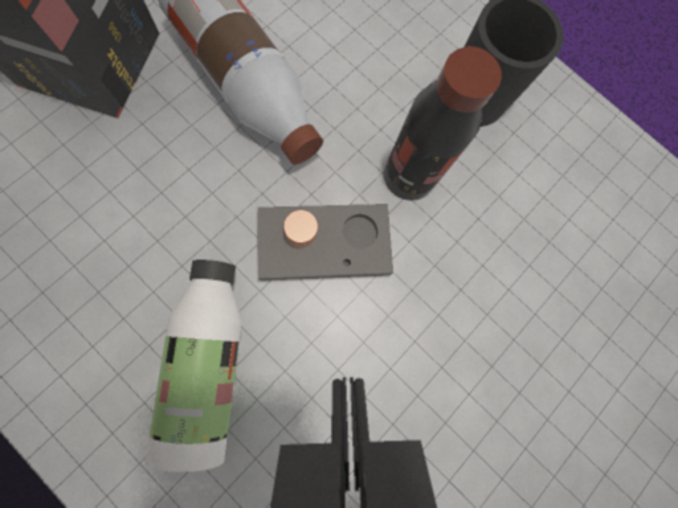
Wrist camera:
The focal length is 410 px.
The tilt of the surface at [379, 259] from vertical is 90 deg.
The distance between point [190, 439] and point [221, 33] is 27.2 cm.
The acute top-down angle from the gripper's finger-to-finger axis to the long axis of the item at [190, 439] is 84 deg.
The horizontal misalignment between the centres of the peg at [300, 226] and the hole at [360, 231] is 4.5 cm.
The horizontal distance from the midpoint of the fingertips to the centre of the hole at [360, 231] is 10.1 cm.
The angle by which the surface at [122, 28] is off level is 90 deg.
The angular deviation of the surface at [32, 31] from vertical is 0 deg.
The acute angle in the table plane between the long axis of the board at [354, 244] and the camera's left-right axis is 3 deg.
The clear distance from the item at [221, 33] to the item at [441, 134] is 5.2 cm.
